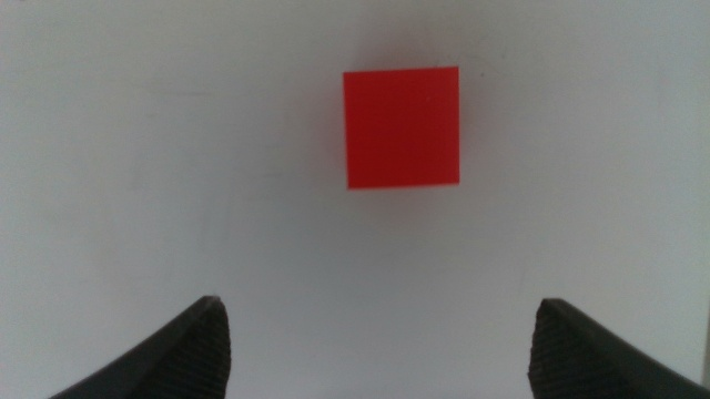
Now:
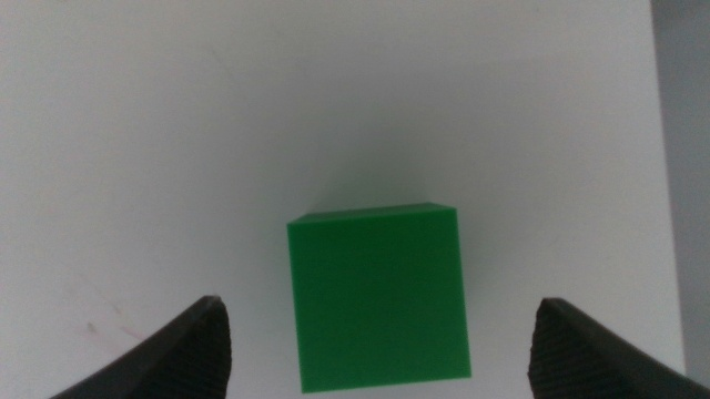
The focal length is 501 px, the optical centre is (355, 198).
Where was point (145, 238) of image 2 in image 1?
out of view
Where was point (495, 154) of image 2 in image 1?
out of view
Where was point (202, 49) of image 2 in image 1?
out of view
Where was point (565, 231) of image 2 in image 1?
out of view
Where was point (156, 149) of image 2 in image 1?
out of view
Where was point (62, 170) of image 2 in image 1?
out of view
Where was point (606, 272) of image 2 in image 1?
out of view
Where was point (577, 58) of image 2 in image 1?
out of view
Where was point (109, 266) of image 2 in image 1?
out of view
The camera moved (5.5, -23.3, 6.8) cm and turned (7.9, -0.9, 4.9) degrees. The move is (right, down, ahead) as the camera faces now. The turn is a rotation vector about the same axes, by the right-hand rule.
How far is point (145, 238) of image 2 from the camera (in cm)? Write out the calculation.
Same point in image 1: out of view, so can't triangulate
Depth by eye ≈ 19.5 cm
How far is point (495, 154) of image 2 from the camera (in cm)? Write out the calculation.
Same point in image 1: out of view, so can't triangulate
Depth by eye ≈ 19.8 cm
